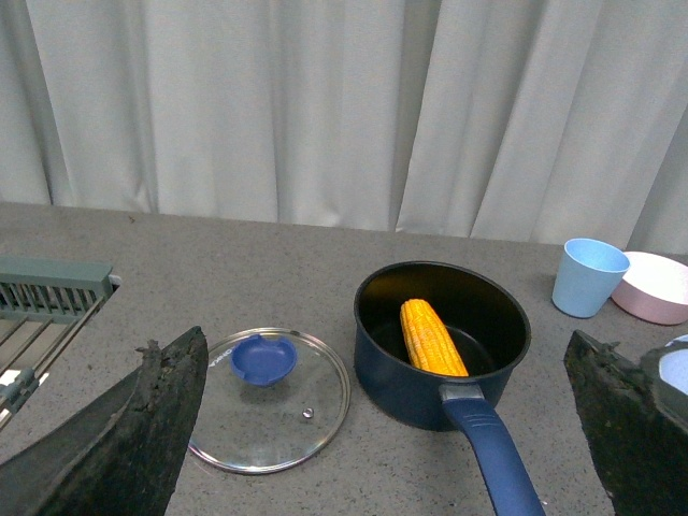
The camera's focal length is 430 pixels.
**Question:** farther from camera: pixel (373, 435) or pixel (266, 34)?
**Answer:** pixel (266, 34)

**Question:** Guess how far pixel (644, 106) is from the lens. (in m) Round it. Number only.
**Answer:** 0.59

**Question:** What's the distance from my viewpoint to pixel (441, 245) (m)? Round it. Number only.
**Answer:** 0.69

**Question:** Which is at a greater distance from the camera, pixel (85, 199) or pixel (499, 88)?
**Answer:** pixel (85, 199)

